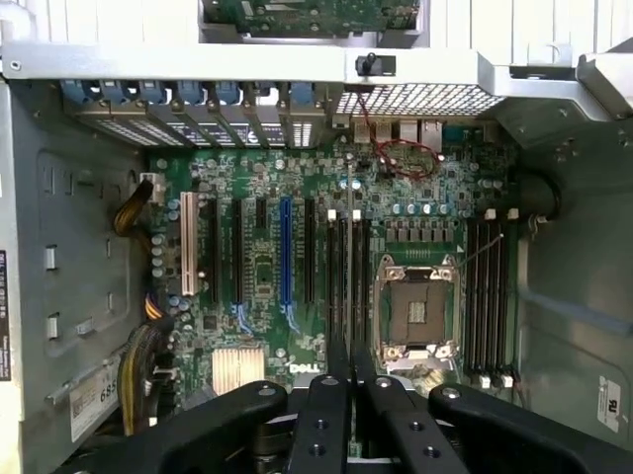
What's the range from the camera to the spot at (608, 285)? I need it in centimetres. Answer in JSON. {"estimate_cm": 25.0}
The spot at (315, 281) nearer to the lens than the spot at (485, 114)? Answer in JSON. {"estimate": false}
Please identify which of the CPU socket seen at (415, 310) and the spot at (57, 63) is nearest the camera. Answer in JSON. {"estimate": "spot at (57, 63)"}
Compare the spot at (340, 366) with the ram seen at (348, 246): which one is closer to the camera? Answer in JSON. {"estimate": "spot at (340, 366)"}
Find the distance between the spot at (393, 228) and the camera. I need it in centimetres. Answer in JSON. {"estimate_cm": 33.9}
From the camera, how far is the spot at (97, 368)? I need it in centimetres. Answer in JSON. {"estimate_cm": 25.9}
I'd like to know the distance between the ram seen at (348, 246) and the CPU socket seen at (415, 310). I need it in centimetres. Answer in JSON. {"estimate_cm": 8.3}
